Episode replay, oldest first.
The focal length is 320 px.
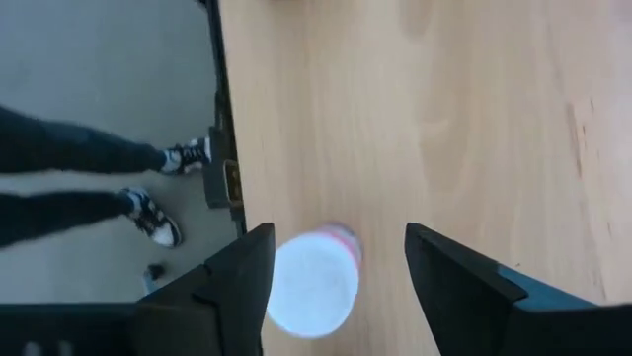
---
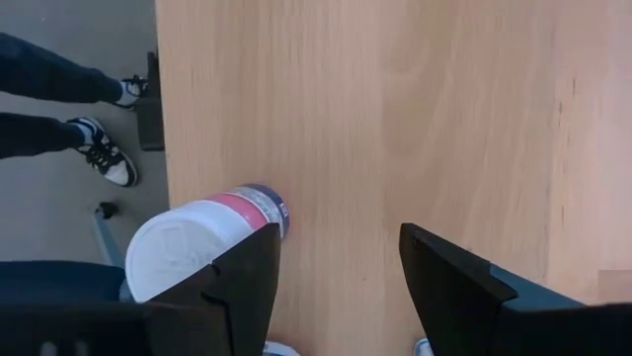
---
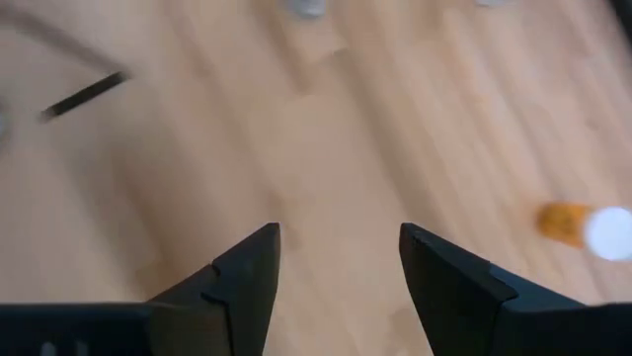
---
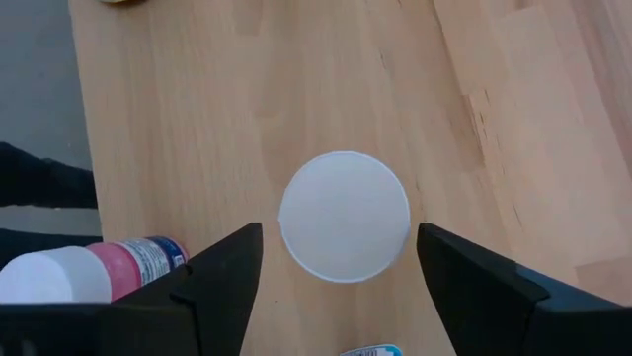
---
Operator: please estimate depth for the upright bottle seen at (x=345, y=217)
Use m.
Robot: Close to 0.106 meters.
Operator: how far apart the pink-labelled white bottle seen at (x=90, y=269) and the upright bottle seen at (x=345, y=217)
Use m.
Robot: Just about 0.099 meters.
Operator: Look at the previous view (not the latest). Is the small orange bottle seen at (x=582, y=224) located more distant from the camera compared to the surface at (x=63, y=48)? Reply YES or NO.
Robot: NO
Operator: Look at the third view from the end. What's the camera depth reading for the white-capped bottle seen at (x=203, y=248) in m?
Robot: Its depth is about 0.091 meters.
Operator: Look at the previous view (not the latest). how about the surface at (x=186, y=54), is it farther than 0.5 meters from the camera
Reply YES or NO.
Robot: NO
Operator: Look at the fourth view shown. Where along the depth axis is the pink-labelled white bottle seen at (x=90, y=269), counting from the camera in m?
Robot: The pink-labelled white bottle seen at (x=90, y=269) sits about 0.120 meters away.
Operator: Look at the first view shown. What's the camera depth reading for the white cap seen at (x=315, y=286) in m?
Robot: Its depth is about 0.118 meters.
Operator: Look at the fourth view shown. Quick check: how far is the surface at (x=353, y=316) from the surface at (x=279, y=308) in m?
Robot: About 0.040 meters.
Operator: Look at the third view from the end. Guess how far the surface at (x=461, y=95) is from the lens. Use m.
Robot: Roughly 0.152 meters.
